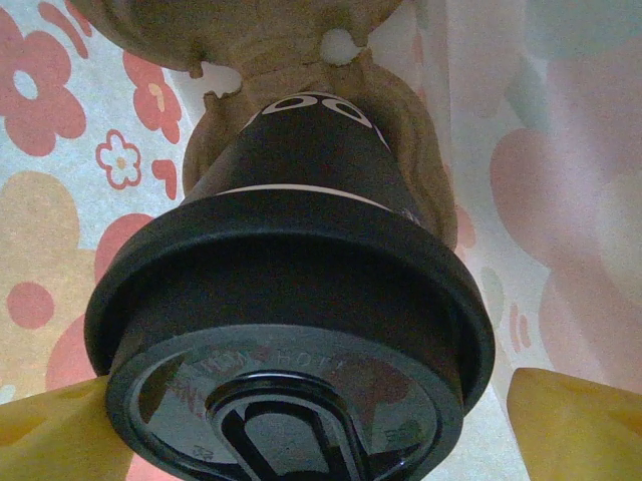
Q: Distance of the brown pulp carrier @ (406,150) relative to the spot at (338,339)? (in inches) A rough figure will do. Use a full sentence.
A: The distance separating the spot at (338,339) and the brown pulp carrier @ (406,150) is roughly 5 inches.
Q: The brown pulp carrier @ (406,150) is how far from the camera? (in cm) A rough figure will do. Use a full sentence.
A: The brown pulp carrier @ (406,150) lies at roughly 17 centimeters from the camera.
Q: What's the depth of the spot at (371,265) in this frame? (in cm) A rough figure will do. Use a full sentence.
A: Looking through the camera, the spot at (371,265) is about 7 centimeters away.
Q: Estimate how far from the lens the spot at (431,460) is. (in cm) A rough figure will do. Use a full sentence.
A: From where the picture was taken, the spot at (431,460) is about 9 centimeters away.
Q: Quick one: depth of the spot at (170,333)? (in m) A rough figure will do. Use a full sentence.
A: The z-distance from the camera to the spot at (170,333) is 0.06 meters.
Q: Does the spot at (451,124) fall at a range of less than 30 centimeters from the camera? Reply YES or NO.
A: YES
